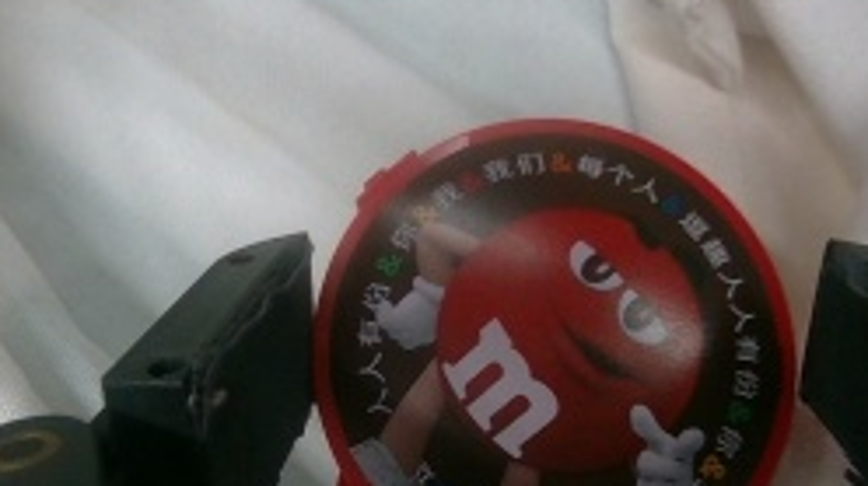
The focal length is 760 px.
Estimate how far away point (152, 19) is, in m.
0.186
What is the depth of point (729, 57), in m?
0.161
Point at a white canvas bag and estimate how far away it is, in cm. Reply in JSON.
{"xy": [92, 99], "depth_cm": 18.0}
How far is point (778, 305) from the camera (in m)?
0.085
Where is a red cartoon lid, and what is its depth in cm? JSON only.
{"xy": [551, 361], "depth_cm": 9.6}
